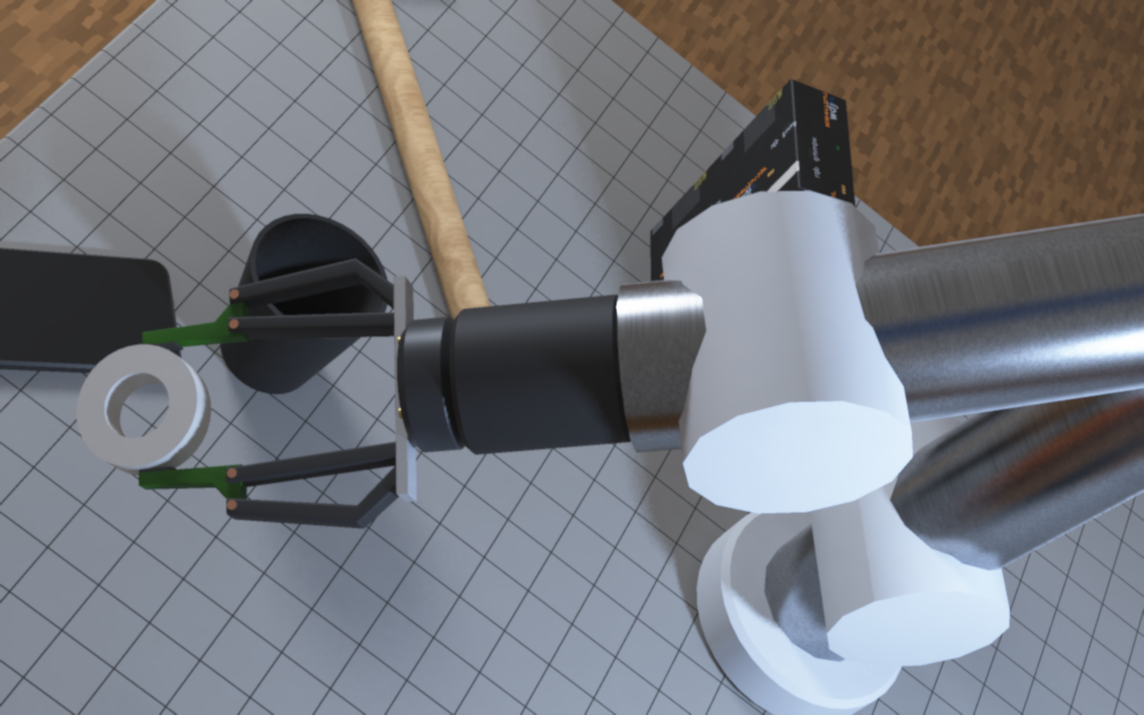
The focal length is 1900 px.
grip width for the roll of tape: 0.063 metres
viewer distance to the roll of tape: 0.903 metres
